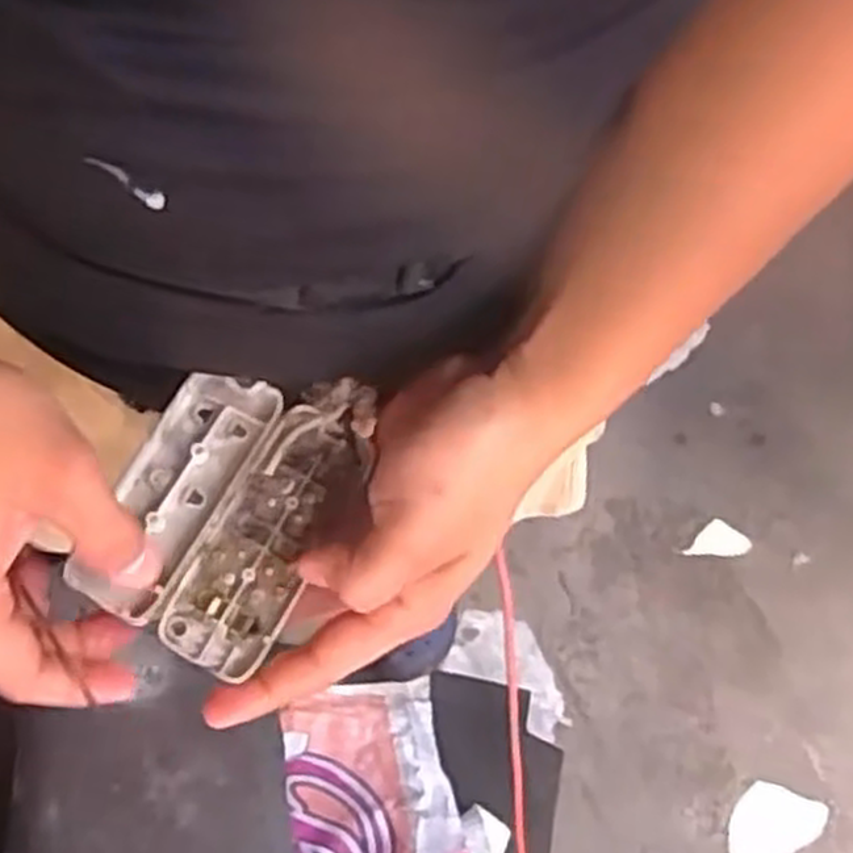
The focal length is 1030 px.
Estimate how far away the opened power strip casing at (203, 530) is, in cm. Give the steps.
Endpoints: (348, 379), (177, 660)
True size ≈ 13.5 cm
Size in the image = √((348 - 177)² + (660 - 379)²) = 329 px
Distance = focal length × true size / size in the image = 1030 × 13.5 / 329 = 42.3 cm
